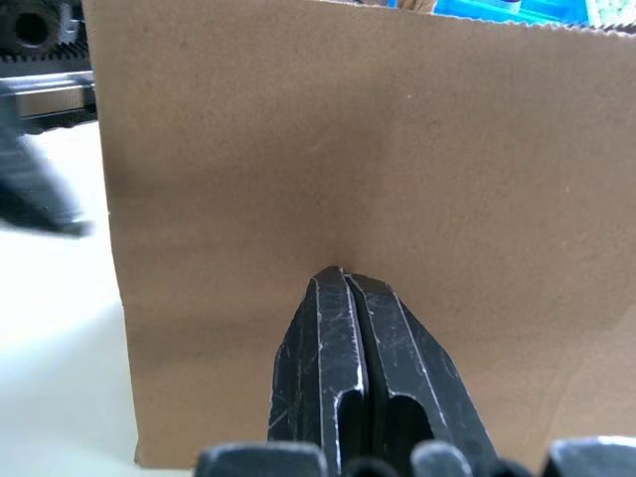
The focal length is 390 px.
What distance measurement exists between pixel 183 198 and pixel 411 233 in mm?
54

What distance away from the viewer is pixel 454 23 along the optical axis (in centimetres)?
7.6

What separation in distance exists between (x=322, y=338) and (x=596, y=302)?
0.295ft

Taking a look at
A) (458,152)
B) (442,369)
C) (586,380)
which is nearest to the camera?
(442,369)

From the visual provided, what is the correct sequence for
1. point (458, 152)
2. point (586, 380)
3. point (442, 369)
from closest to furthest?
1. point (442, 369)
2. point (458, 152)
3. point (586, 380)

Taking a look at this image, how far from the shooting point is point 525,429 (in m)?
0.13

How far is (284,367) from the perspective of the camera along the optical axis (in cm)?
6.5

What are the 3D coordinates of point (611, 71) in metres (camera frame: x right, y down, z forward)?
(0.064, -0.036, 0.083)

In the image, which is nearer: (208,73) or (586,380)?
(208,73)

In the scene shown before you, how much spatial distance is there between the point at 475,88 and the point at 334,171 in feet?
0.11

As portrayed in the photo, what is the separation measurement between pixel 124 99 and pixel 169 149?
1.3 centimetres

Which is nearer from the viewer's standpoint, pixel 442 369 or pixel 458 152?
pixel 442 369

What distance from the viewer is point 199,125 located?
3.22 inches

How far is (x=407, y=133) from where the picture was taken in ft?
0.28

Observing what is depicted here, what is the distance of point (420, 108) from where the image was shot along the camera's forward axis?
8.3 cm

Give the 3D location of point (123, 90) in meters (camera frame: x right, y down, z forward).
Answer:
(-0.037, -0.029, 0.077)

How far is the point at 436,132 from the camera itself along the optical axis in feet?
0.28

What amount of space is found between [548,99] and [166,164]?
0.275 ft

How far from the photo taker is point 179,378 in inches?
4.44

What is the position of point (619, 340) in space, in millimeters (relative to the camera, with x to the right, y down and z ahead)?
(93, 31, 117)

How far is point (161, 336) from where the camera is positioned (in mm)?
105

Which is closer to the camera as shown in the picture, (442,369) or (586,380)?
(442,369)

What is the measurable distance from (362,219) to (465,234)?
0.086 ft
